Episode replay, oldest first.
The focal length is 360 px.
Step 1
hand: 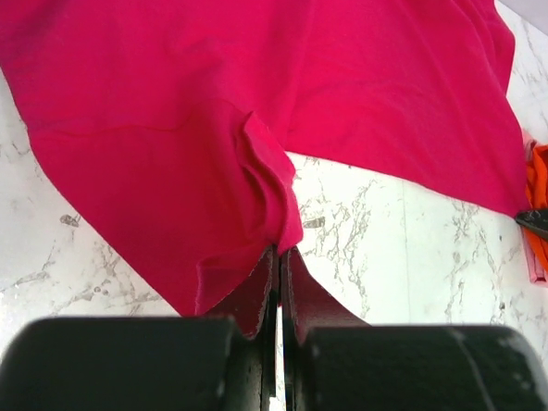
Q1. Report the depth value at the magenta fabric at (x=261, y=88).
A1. 0.301 meters

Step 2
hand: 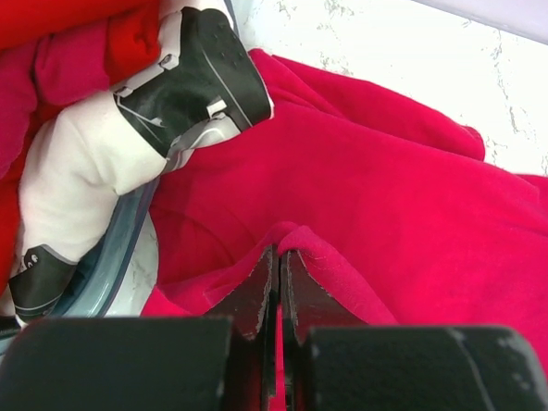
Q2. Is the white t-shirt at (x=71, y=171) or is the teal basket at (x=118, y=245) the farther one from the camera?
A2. The teal basket

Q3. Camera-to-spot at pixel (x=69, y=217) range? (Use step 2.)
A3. 0.163 meters

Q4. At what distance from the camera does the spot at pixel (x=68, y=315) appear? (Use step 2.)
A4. 0.178 meters

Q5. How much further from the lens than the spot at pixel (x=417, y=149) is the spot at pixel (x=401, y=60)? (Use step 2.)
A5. 0.053 meters

